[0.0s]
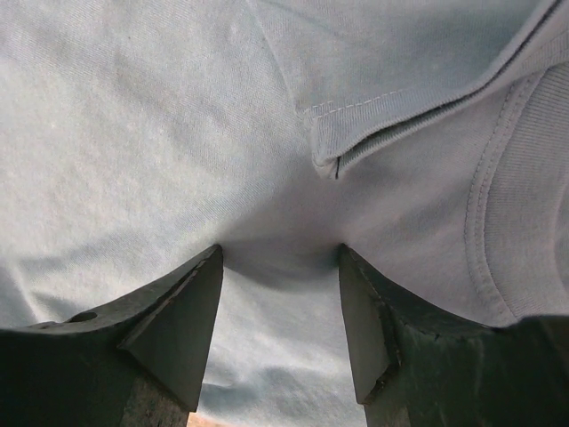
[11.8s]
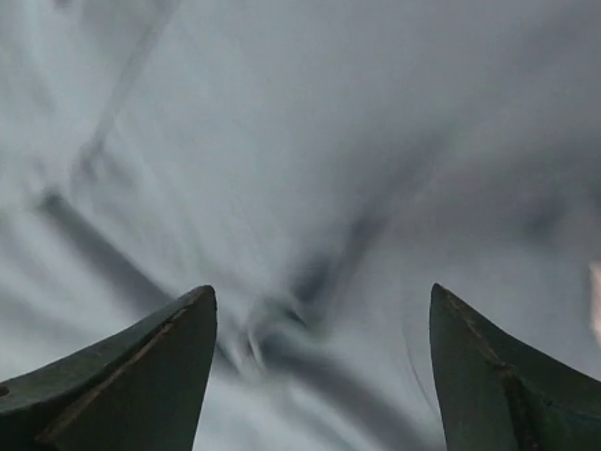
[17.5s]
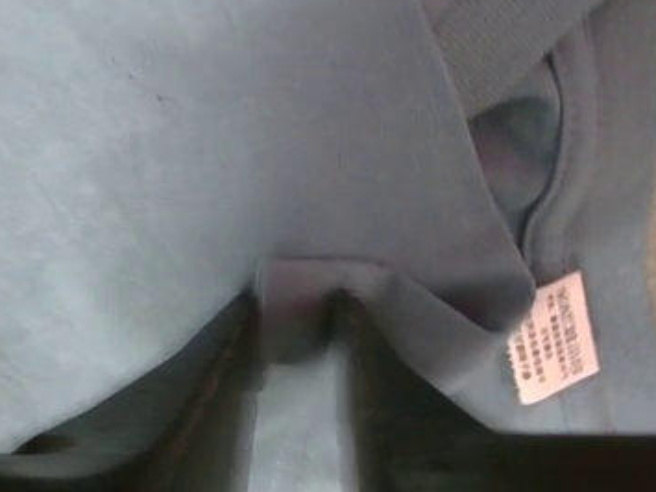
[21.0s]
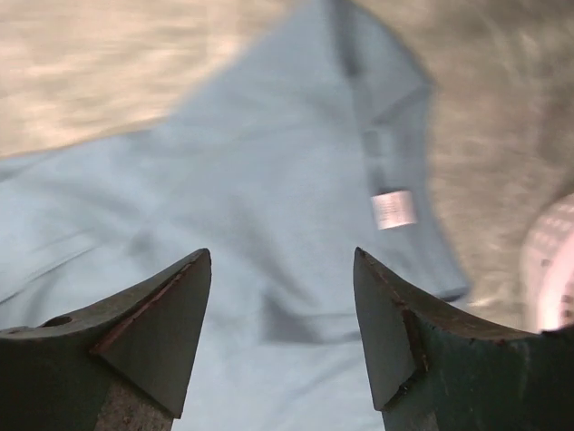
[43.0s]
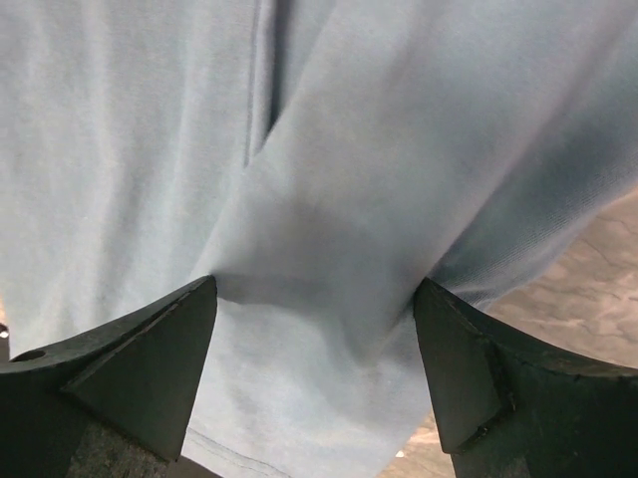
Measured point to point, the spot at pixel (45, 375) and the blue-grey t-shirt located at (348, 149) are 9.6 cm apart.
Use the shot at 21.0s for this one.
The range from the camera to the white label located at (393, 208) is 26.9 cm.
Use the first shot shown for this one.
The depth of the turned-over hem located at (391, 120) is 10.8 cm.
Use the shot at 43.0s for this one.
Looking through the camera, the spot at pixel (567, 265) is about 13.4 cm away.
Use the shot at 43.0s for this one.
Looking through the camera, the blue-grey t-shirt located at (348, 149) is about 12.5 cm away.
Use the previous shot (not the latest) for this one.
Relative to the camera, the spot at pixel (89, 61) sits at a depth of 29.2 cm.
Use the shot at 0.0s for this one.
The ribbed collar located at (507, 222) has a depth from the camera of 13.0 cm.
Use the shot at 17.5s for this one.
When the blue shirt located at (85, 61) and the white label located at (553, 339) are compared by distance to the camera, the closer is the blue shirt.
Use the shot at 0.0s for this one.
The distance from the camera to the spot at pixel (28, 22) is 12.4 cm.
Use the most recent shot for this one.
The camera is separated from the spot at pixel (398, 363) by 16.3 cm.
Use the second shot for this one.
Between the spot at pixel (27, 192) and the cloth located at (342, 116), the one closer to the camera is the cloth located at (342, 116).
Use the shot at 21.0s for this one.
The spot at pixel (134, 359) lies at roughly 8.0 cm from the camera.
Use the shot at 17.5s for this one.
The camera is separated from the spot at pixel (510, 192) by 14.5 cm.
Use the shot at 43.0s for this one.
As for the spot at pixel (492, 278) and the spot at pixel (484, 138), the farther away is the spot at pixel (492, 278).
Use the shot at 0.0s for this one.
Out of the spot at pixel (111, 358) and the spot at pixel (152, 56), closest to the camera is the spot at pixel (111, 358).
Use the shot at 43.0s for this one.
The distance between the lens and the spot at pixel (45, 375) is 6.1 cm.
